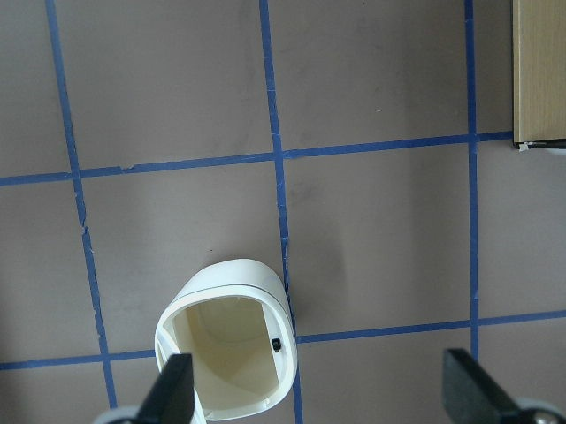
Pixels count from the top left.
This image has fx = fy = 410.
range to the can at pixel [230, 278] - 0.407m
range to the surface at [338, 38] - 0.473m
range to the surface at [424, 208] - 0.508m
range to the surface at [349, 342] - 0.532m
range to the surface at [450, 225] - 0.512m
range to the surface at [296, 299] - 0.521m
